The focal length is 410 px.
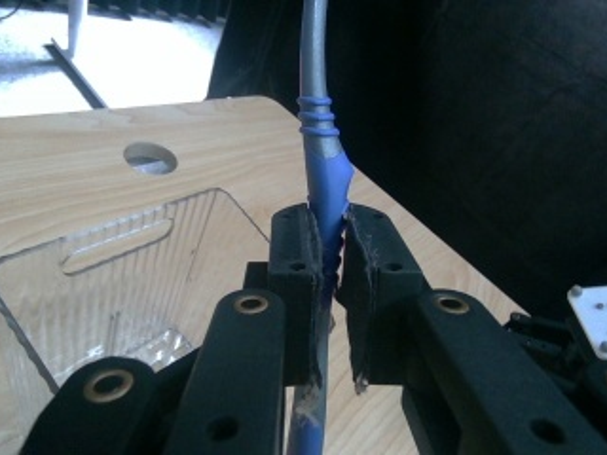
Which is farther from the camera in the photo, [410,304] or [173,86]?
[173,86]

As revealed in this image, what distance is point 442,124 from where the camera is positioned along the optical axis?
125.3 cm

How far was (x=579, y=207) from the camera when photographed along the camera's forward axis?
108.2cm

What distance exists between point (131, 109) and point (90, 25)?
178.0cm

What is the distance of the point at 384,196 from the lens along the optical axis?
52.2cm

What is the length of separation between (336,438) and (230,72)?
1344 mm

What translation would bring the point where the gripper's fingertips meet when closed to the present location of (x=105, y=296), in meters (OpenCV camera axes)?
(-0.099, 0.025, 0.076)

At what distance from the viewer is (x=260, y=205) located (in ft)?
1.326

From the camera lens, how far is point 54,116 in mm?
375

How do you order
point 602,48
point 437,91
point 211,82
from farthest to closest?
point 211,82 > point 437,91 > point 602,48

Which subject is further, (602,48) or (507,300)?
(602,48)

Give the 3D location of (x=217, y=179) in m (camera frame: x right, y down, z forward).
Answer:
(-0.086, -0.048, 0.406)

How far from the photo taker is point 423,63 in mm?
1245

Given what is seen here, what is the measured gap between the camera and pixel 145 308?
22.5 centimetres

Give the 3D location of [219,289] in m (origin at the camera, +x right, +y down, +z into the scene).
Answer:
(-0.049, 0.035, 0.235)

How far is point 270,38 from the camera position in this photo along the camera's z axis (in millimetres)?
1340

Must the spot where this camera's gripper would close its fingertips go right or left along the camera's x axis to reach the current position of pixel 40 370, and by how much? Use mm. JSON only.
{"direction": "left", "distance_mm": 84}

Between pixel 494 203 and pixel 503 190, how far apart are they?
4.6 cm

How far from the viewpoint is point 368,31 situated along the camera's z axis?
4.335 ft

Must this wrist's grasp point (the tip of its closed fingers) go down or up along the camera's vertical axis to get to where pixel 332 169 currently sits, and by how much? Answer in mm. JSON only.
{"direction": "up", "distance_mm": 21}

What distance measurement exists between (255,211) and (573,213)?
3.357 ft

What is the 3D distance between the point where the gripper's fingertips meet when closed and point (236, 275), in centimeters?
11.9

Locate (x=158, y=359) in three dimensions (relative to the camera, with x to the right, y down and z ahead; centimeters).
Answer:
(-9.0, 8.1, 24.9)

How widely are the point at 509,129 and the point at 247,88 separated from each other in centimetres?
83.8

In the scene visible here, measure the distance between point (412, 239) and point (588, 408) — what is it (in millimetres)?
423

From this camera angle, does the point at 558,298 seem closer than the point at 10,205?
No

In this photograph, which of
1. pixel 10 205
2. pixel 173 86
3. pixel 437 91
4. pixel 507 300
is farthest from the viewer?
pixel 173 86
